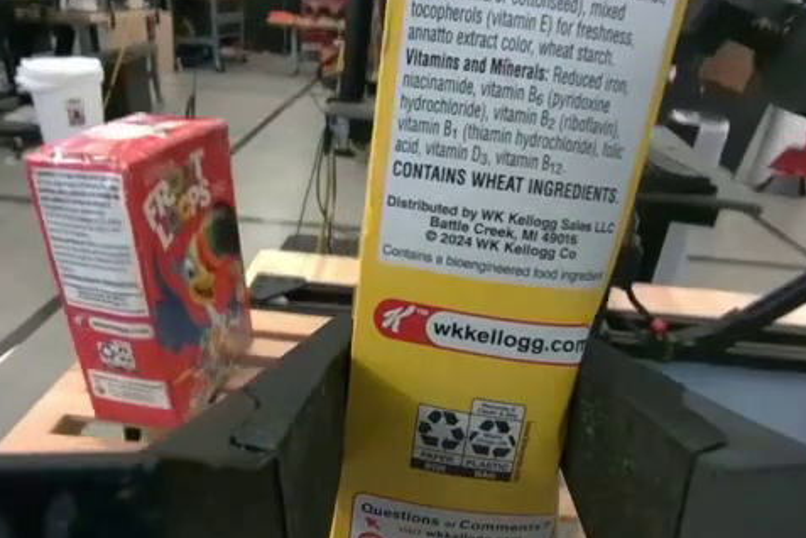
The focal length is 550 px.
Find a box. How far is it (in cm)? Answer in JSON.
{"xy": [130, 181], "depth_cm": 18.8}
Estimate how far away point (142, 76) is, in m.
4.297
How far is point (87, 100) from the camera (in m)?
3.599
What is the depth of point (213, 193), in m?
0.243
